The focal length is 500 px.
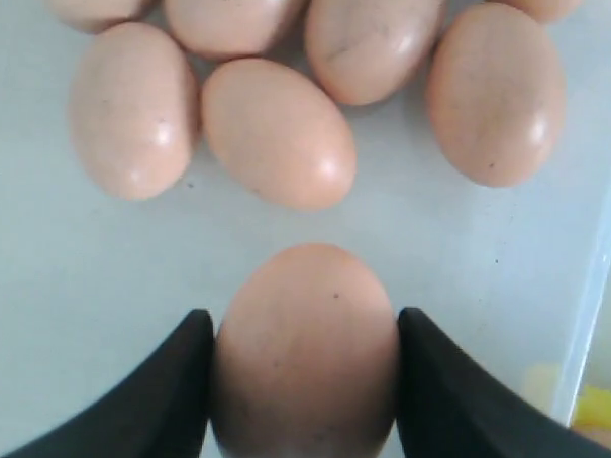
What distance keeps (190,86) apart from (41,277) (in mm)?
106

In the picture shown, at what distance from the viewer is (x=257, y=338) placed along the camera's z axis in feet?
0.323

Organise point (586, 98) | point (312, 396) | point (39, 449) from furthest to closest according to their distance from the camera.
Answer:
point (586, 98) > point (312, 396) > point (39, 449)

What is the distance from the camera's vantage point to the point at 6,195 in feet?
0.654

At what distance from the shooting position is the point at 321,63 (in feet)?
0.488

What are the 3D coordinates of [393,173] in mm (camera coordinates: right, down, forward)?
(34, -22, 191)

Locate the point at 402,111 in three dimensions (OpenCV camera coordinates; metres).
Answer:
(0.037, -0.045, 0.188)

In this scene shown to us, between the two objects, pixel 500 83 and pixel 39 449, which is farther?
pixel 500 83

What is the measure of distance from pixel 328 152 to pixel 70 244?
117 mm

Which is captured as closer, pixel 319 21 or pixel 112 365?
pixel 319 21

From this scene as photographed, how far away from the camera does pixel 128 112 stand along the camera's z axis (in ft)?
0.496

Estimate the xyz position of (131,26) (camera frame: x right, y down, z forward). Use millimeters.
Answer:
(-53, -62, 152)

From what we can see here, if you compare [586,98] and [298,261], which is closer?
[298,261]

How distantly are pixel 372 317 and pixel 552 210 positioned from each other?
0.401ft

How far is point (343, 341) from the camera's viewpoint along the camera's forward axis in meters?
0.097

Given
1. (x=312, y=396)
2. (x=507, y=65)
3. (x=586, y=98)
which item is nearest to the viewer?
(x=312, y=396)

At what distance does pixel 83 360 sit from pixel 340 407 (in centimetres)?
14.9

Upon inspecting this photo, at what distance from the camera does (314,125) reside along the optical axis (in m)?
0.148

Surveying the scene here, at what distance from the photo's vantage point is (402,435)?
0.368 ft

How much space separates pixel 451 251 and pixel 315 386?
0.115 metres

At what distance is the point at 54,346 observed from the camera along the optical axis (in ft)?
0.677

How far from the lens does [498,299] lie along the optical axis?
19.5cm

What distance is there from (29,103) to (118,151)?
2.64 inches
